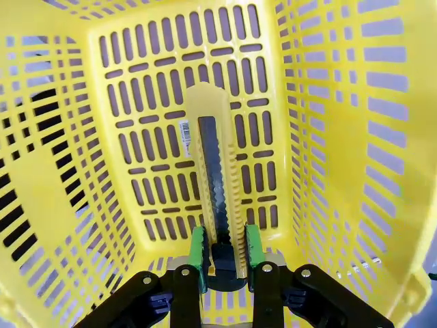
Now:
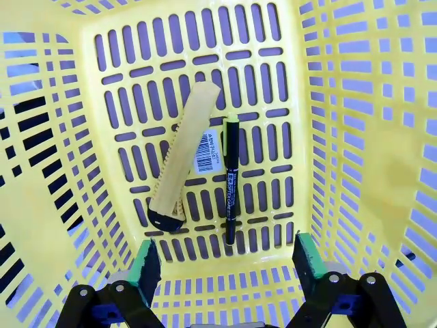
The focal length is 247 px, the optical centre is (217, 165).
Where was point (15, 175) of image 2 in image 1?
[28, 151]
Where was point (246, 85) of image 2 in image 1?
[229, 78]
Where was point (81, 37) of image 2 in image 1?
[88, 39]
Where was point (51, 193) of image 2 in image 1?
[58, 168]
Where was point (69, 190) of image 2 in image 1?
[74, 167]
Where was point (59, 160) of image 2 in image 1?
[66, 141]
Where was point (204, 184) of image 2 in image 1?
[193, 167]
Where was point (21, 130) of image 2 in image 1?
[35, 115]
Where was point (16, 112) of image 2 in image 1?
[32, 100]
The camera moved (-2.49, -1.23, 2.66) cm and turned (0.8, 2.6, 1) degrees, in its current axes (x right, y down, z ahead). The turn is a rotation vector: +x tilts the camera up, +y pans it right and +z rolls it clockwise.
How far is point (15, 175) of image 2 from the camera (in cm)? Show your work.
Match in image 1: (28, 151)
Lens distortion: too large to triangulate
Depth by eye: about 11.4 cm
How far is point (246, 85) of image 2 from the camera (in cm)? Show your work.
Match in image 1: (229, 78)
Lens distortion: small
With the camera's turn undone = (229, 78) rotated by (-0.8, -2.6, -1) degrees = (216, 82)
Shift in x = 216 - 246 = -30 px
Pixels from centre = 216 - 217 = -1 px
Depth = (focal length * move right - pixels from centre * move ahead) / shift = (247 * (-2.49) - (-1) * 2.66) / (-30) = (-615.03 - (-2.66)) / (-30) = -612.37 / (-30) = 20.4 cm
